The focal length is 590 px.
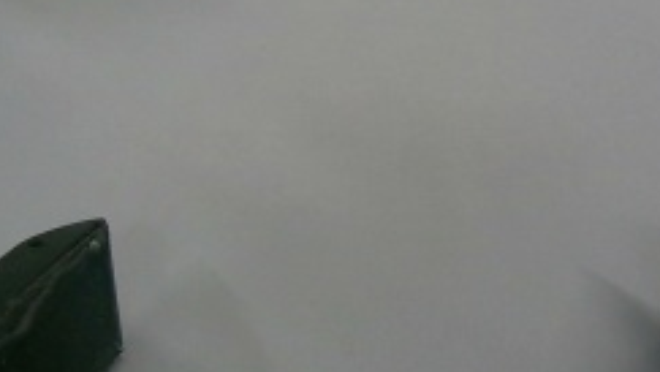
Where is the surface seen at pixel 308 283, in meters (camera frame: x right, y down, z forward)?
(-0.004, 0.018, 0.109)

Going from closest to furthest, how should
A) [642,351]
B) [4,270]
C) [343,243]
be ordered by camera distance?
[4,270]
[642,351]
[343,243]

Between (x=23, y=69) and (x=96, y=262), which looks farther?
(x=23, y=69)

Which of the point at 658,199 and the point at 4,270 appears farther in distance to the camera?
the point at 658,199

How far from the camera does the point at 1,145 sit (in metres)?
0.131

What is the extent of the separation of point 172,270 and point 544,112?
3.47 inches

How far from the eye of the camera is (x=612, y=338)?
101mm

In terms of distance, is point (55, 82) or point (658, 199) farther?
point (55, 82)

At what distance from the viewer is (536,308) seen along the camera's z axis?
0.344ft

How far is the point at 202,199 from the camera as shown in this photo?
0.121 m

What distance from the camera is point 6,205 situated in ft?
0.398

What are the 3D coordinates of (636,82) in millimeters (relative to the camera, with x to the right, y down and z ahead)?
(73, -25, 140)

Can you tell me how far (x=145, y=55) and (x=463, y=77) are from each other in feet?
0.256

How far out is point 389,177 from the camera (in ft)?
0.405

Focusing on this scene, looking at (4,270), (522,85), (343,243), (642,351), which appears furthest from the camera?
(522,85)

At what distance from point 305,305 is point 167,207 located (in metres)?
0.036

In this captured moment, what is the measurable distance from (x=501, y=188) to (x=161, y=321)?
71 millimetres

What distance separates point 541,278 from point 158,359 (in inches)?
2.72

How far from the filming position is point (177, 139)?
0.131m

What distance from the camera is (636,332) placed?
100 millimetres

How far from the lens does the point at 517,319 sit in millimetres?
104

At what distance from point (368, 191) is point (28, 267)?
0.067m

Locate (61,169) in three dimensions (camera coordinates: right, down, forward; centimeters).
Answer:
(-5.7, -0.3, 12.7)
